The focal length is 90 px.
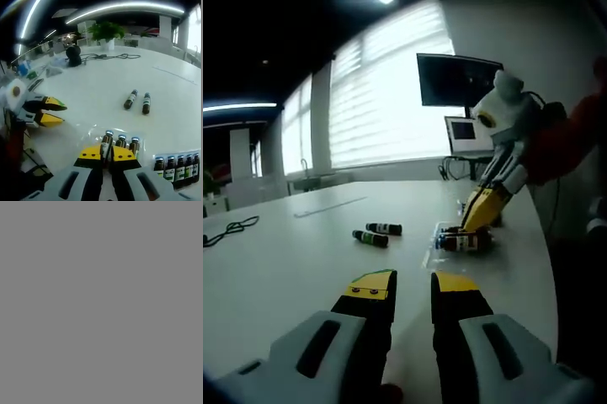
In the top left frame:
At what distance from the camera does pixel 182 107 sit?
18.1 centimetres

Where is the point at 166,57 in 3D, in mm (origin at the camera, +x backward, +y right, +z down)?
(-582, 605, -419)

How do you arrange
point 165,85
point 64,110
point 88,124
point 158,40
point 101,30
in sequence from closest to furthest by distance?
point 88,124, point 64,110, point 165,85, point 101,30, point 158,40

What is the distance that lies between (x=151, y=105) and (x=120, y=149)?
0.17m

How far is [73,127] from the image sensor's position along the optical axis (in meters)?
0.20

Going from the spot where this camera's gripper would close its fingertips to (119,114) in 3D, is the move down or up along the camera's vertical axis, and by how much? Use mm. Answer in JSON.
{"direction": "up", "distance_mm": 26}

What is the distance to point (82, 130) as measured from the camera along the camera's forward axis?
185mm

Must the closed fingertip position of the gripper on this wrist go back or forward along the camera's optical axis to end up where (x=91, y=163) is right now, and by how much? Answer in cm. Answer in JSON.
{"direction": "back", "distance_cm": 6.0}

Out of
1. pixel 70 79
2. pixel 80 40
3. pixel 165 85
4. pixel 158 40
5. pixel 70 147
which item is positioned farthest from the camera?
pixel 80 40

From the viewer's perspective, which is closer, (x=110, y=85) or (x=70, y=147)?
(x=70, y=147)

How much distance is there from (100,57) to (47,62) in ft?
2.29

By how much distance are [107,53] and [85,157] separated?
2.479 ft

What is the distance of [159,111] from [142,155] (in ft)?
0.41

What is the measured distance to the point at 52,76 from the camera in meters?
0.46

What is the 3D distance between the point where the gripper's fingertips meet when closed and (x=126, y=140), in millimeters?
43

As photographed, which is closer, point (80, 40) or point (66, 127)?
point (66, 127)

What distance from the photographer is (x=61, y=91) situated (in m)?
0.32

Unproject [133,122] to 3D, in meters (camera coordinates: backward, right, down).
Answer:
(-0.183, 0.071, 0.048)

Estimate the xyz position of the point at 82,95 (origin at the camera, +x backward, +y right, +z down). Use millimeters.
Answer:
(-278, -58, -15)

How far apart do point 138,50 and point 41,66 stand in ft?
3.36

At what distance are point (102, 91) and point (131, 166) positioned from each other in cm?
23.8

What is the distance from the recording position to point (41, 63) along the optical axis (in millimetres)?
925

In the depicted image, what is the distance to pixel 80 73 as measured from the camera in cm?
41.2

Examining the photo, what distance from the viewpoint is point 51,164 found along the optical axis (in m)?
0.13

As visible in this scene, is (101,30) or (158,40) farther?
(158,40)

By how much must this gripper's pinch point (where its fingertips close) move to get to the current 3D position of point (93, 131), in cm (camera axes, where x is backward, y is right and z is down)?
(-5.7, -3.9, 0.7)

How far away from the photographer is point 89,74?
1.268ft
